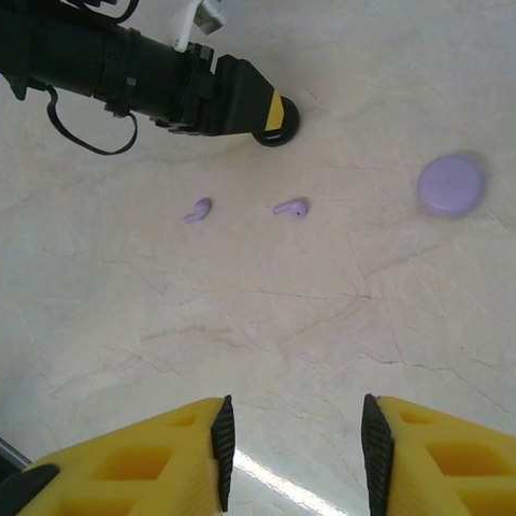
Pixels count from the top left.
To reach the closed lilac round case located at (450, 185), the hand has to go right.
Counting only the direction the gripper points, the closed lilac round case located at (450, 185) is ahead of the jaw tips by 25 cm.
